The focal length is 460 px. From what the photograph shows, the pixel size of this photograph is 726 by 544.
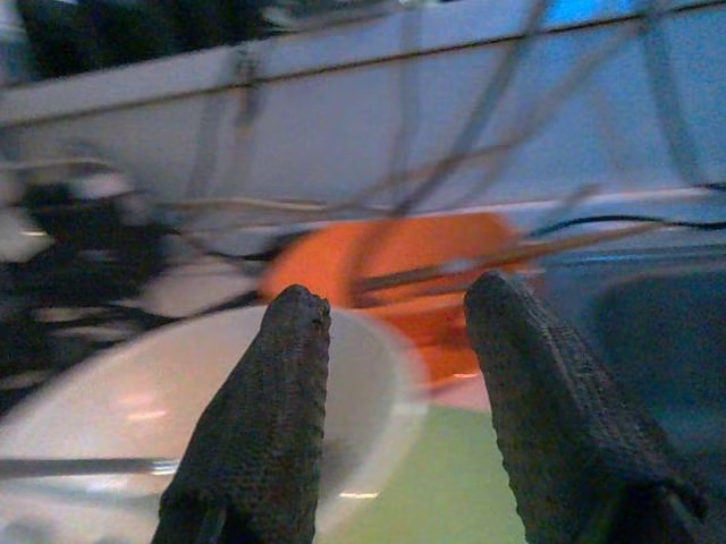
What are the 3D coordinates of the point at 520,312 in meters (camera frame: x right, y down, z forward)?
(0.027, 0.006, 0.079)

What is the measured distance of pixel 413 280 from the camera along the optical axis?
0.364m

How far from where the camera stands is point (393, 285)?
0.377m

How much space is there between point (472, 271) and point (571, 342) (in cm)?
26.0

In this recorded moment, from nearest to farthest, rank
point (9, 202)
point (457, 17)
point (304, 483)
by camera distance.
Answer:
point (304, 483) → point (457, 17) → point (9, 202)

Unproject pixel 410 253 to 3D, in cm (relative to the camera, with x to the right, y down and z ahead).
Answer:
(3.9, -2.0, 40.7)

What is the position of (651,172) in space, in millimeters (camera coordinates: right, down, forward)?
(280, -102, 445)

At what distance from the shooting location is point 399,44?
0.435 meters

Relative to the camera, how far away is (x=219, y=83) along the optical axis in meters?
0.490

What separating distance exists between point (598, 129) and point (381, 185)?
219mm

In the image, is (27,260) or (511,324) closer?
(511,324)

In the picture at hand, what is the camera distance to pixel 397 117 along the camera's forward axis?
0.466 meters

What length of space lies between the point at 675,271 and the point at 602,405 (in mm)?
413

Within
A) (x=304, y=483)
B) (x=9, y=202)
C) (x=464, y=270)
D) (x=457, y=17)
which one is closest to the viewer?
(x=304, y=483)

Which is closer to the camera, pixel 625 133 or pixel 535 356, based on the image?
pixel 535 356

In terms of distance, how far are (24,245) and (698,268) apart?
0.652 m

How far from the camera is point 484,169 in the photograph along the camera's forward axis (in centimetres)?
46.9

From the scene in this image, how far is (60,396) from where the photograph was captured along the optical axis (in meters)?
0.216

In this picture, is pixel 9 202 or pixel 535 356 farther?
pixel 9 202

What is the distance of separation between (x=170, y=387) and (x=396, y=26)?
14.81 inches

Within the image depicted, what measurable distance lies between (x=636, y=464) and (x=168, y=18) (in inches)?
25.64

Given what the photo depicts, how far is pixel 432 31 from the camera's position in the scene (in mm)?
424

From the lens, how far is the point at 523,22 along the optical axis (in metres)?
0.401
